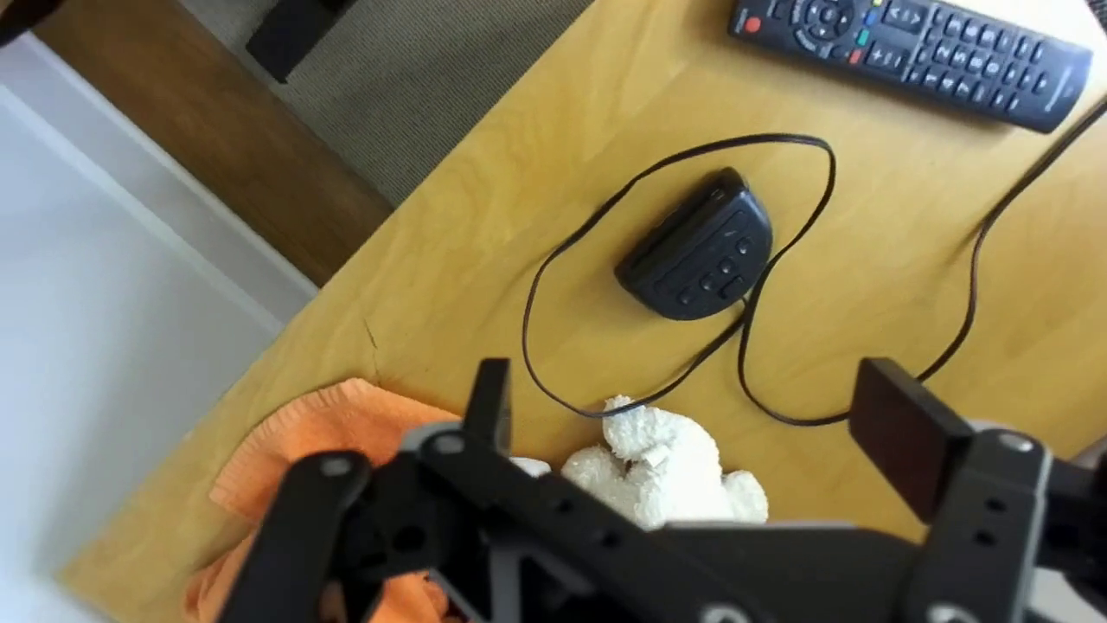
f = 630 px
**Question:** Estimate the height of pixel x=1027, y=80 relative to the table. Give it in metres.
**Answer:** Its height is 0.022 metres.

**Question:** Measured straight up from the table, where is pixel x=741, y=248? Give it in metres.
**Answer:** It's 0.039 metres up.

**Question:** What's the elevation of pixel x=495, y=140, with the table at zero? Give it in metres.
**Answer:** Its height is 0.000 metres.

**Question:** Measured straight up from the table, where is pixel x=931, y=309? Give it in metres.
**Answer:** Its height is 0.000 metres.

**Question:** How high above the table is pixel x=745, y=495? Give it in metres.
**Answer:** Its height is 0.025 metres.

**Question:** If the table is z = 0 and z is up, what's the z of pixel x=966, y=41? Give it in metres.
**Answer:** It's 0.020 metres up.

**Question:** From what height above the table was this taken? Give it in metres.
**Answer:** It's 0.416 metres up.

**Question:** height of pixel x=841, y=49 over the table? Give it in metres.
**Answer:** It's 0.022 metres up.

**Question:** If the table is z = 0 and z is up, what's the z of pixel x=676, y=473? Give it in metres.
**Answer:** Its height is 0.057 metres.

